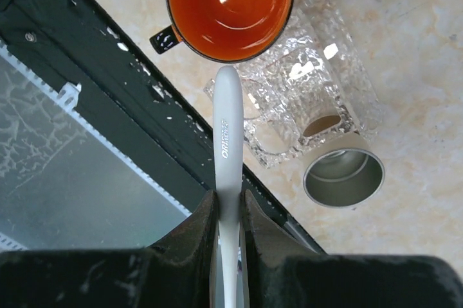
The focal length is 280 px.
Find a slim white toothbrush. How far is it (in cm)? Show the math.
Location: (227, 91)
Opposite edges: (216, 187), (241, 187)
Span in the image = 241 - 216 = 25 px
Real span: about 1.2 cm
Distance = focal length * real span / span in the image = 280 * 1.2 / 25 = 13.4 cm
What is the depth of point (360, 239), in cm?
45.5
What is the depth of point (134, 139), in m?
0.368
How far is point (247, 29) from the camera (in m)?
0.267
